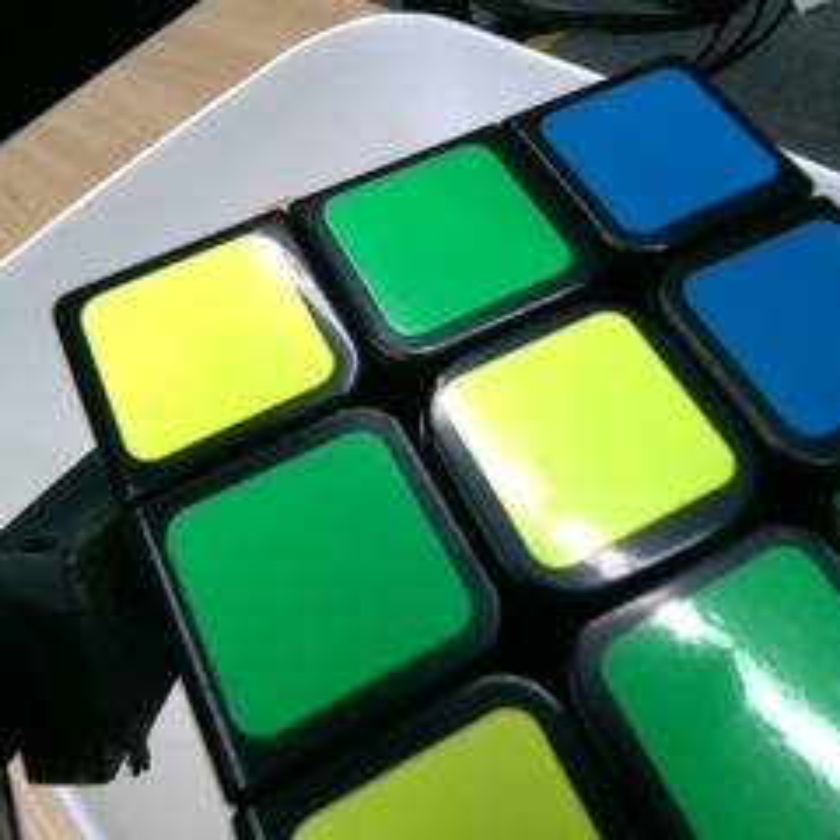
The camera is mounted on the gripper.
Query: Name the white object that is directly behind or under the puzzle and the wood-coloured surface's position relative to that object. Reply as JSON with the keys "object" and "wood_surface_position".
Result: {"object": "white tray-like object with a rounded corner", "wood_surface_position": "under it"}
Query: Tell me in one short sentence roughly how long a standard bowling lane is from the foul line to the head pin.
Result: A standard bowling lane is about 18.3 metres (60 feet) from the foul line to the head pin.
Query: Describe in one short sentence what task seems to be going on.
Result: A gripper seems to be holding or handling a colourful puzzle cube above a white tray-like object.
Query: Tell me the width of the cube at (593, 474) in the real world. Answer in a sentence.
Result: I'd put it at 0.9 in.
Query: Give me the range from the camera to the cube at (593, 474). Tell me briefly.
Result: Estimated at 2.6 in.
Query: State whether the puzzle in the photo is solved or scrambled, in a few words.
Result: Scrambled, with mixed colours
